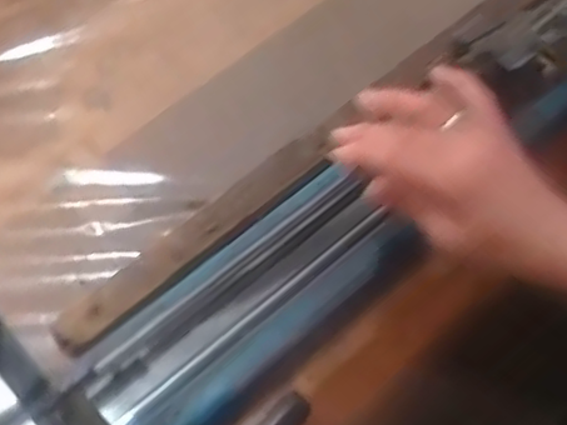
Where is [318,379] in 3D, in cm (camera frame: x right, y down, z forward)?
(2.3, 11.5, 56.0)

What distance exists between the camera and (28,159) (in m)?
0.676

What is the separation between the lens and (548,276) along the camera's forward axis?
470mm

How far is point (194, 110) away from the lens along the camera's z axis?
2.815 ft

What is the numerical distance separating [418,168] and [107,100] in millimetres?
350

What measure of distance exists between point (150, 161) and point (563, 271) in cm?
50.1

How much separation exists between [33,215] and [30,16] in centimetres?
27.2

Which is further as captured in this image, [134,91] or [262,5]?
[262,5]

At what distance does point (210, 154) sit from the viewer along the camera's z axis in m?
0.871

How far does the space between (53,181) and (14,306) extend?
0.395ft

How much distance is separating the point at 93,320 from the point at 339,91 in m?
0.442

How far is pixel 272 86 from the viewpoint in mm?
884

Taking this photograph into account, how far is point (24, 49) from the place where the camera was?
0.746 m

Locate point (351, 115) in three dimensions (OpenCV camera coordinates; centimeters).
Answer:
(4.3, -6.3, 51.9)

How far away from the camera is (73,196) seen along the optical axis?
25.47 inches

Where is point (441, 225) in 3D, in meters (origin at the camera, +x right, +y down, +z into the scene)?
(0.090, 0.007, 0.476)

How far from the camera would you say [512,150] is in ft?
1.527

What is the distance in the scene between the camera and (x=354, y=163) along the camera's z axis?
490mm

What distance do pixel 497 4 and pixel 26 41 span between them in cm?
45.4
